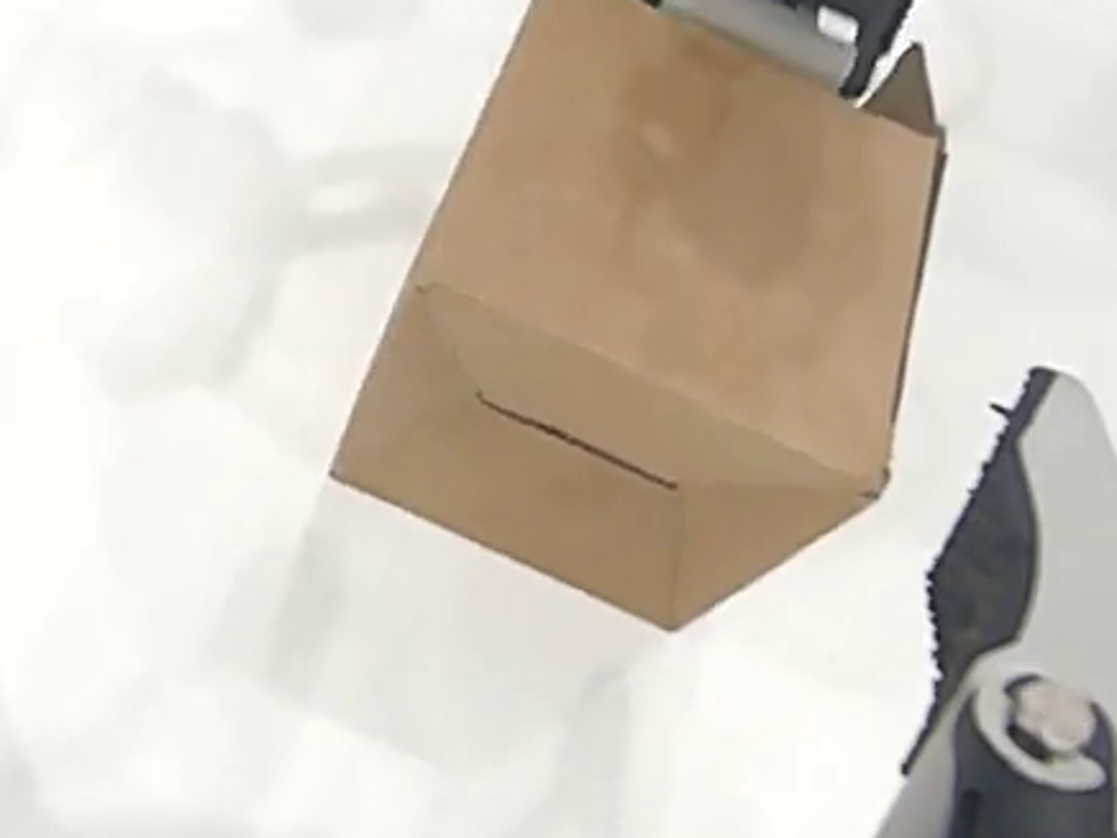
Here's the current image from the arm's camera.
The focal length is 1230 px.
For the carton, the width is 8.1cm.
In camera coordinates, the carton has a depth of 20.2cm.
